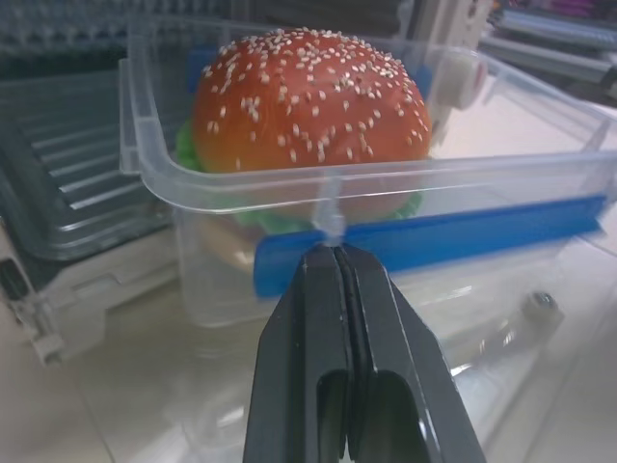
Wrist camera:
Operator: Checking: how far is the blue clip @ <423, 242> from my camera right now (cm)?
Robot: I'd say 12.5 cm.
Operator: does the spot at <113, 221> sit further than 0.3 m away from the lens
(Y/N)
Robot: N.
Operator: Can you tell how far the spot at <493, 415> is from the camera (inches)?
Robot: 6.3 in.
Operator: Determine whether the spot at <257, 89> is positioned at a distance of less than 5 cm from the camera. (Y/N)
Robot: N.
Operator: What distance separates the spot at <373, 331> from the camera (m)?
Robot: It's about 0.064 m away.
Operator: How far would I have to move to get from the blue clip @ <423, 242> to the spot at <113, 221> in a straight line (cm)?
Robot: About 12.8 cm apart.
